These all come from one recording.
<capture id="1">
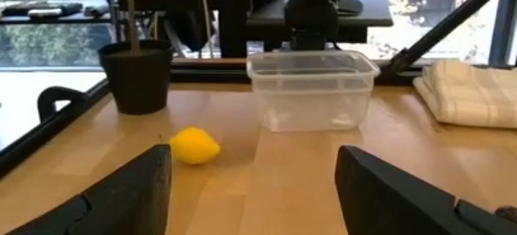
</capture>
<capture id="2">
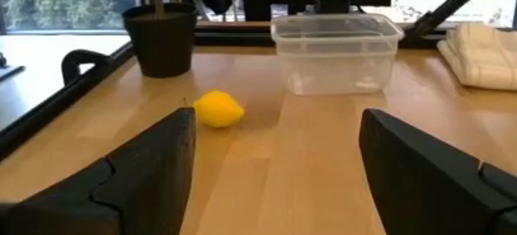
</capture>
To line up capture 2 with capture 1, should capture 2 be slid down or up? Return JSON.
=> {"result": "down"}
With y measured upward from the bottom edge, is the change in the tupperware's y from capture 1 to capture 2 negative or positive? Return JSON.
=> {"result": "positive"}
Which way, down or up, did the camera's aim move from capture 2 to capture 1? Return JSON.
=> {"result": "up"}
